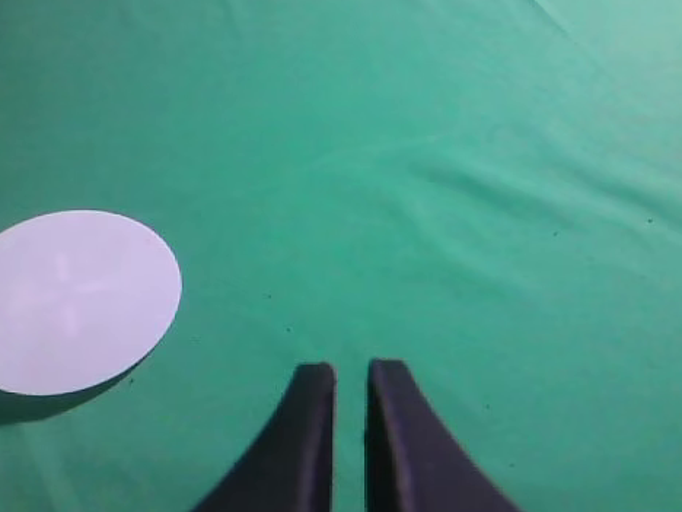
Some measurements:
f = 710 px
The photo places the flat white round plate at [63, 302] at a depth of 38.5 cm.
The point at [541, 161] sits 43.5 cm from the camera.
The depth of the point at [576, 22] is 52.1 cm.
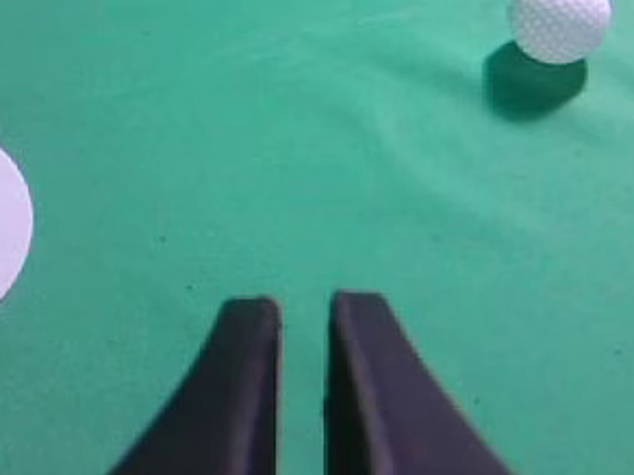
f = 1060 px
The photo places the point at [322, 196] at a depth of 40.4 cm.
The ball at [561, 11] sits 41.4 cm from the camera.
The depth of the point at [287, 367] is 36.3 cm.
